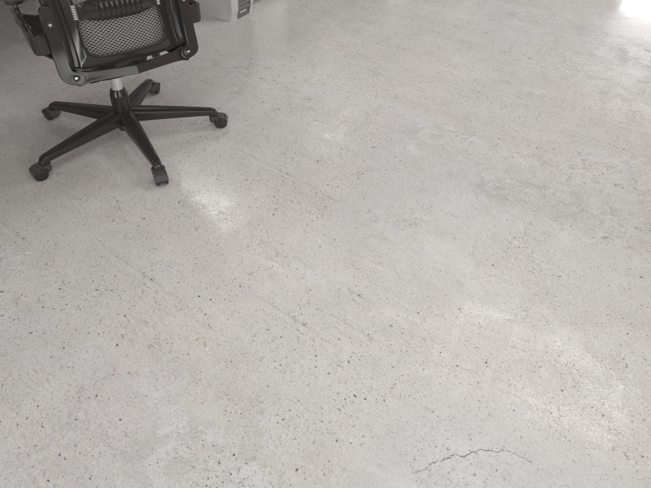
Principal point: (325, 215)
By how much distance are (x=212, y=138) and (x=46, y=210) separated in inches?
27.7

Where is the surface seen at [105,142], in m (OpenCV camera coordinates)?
(-0.90, -0.30, 2.31)

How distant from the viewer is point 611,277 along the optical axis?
1.81 meters

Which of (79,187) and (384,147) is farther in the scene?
(384,147)

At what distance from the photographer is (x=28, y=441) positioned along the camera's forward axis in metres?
1.33

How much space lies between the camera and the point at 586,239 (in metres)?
1.95

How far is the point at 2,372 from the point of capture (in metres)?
1.47

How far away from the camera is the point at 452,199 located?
2.09 metres

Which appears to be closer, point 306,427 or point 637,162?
point 306,427

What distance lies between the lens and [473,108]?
2.63 m

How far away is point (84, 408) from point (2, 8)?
116 inches

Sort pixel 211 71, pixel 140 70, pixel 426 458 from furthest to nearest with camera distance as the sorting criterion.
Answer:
pixel 211 71
pixel 140 70
pixel 426 458

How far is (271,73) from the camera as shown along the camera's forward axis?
2835mm

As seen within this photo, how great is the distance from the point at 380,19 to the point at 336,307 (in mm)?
2312

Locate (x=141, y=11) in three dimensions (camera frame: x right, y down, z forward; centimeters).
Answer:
(-60, -67, 184)

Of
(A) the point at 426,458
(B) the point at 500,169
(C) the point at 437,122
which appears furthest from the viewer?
(C) the point at 437,122

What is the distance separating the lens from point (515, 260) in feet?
6.08

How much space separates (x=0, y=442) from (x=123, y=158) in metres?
1.18

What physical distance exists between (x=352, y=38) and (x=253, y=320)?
2.08 metres

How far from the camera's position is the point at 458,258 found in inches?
72.9

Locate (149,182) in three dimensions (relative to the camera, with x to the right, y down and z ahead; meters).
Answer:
(-0.66, -0.13, 2.12)

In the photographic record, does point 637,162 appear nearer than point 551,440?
No

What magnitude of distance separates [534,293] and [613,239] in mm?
438
